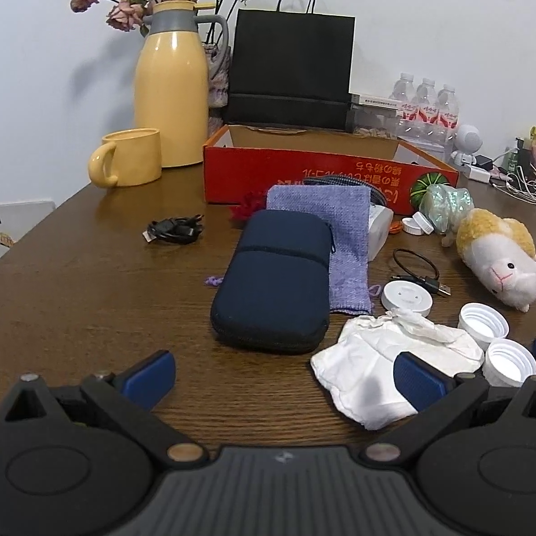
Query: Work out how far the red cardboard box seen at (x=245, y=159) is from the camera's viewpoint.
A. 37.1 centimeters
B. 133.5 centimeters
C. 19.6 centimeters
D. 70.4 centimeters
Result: A
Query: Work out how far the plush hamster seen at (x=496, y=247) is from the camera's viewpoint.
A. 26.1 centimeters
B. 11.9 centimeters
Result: A
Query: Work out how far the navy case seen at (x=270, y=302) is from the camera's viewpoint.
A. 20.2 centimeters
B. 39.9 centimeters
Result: A
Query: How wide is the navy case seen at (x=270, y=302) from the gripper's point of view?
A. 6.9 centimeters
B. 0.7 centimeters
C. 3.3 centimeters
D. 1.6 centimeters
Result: A
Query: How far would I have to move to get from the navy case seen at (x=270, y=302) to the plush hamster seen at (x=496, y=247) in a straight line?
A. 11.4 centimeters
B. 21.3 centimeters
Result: B
